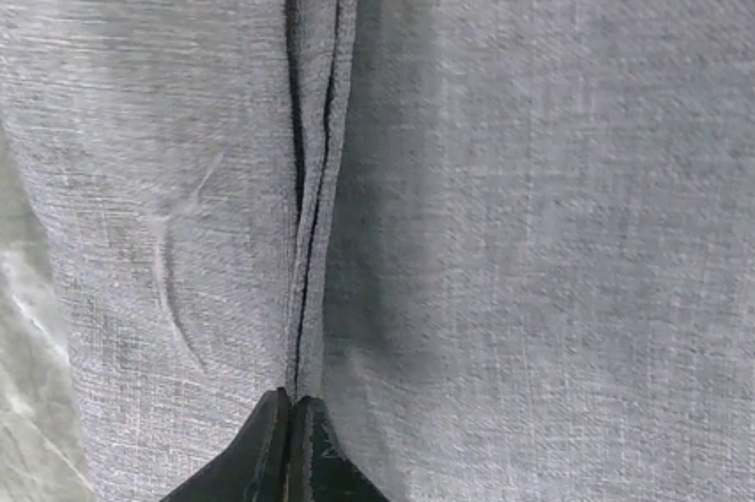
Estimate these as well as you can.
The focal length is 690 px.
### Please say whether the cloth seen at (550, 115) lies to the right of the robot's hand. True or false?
True.

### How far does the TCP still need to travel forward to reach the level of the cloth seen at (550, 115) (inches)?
1.4 inches.

